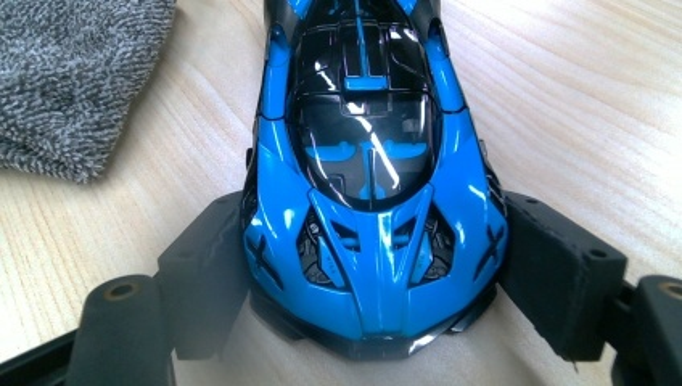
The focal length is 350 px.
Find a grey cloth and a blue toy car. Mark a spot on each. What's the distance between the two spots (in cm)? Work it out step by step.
Grey cloth: pixel (79, 44), depth: about 13.2 cm
Blue toy car: pixel (375, 222), depth: about 7.6 cm
Difference across the image: about 12.4 cm
Depth difference = 13.2 - 7.6 = 5.6 cm
Total distance = sqrt(difference across the image^2 + depth difference^2) = sqrt(12.4^2 + 5.6^2) = 13.6 cm
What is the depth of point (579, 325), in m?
0.064
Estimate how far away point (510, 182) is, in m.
0.119
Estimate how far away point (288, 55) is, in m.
0.100
